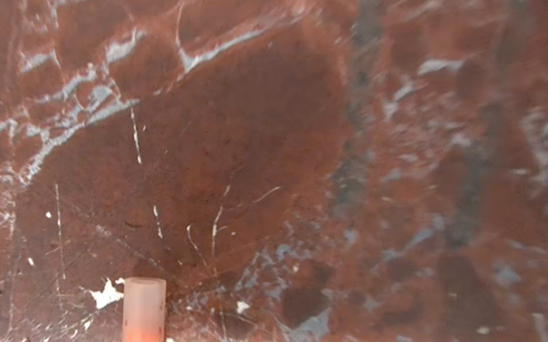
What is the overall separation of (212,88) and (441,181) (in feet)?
0.29

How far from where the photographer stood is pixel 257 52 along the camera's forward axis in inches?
6.30

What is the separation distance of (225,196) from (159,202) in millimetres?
25

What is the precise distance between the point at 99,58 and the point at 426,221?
5.40 inches

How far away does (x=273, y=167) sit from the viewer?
6.20 inches

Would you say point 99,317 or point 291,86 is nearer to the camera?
point 99,317

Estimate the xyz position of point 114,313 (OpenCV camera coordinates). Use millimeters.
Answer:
(-61, 52, 141)

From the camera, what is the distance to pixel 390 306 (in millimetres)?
161

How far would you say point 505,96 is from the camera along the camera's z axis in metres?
0.18

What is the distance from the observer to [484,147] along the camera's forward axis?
6.80 inches

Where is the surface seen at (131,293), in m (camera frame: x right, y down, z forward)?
(-0.050, 0.041, 0.132)

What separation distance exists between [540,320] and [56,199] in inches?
7.11

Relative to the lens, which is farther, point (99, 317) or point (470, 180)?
point (470, 180)

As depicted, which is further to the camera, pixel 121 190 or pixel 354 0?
pixel 354 0

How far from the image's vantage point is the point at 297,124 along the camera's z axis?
0.527 feet

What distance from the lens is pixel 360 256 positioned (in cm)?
16.1

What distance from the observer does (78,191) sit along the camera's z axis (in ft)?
0.46

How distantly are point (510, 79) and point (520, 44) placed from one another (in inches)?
0.51

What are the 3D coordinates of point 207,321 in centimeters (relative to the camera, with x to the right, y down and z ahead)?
(-2.6, 5.4, 14.7)

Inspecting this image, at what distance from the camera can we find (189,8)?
0.513ft

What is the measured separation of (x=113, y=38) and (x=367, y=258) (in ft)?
0.41
